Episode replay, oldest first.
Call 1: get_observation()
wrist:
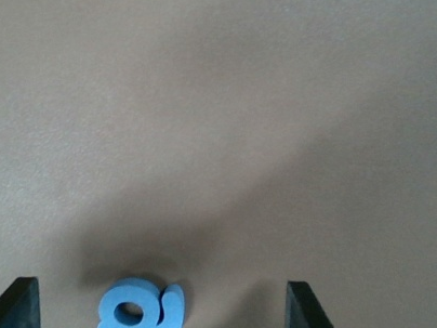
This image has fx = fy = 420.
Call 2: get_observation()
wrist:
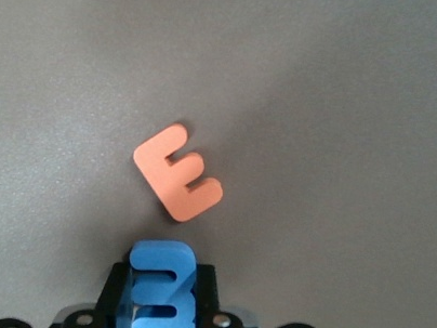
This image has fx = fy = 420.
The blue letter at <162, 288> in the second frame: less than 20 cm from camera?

yes

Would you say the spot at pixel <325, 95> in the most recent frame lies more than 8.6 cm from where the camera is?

yes

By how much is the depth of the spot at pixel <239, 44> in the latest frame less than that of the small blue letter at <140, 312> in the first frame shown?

2.5 cm

